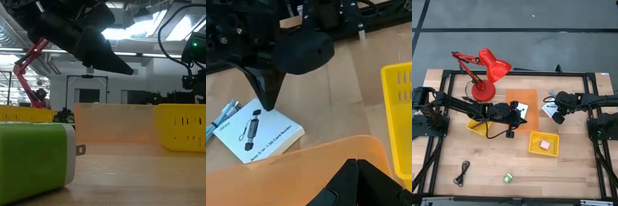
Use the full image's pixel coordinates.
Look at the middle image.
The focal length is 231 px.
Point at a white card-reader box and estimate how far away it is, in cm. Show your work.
Location: (258, 133)
Edges: (235, 155), (279, 112)
Size in pixels = √((279 − 235)² + (155 − 112)²) = 62 px
Physical size ≈ 8.2 cm
Depth = focal length × physical size / size in pixels = 231 × 8.2 / 62 = 30.6 cm
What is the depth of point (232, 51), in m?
0.23
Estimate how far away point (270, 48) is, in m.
0.26
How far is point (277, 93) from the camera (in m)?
0.31
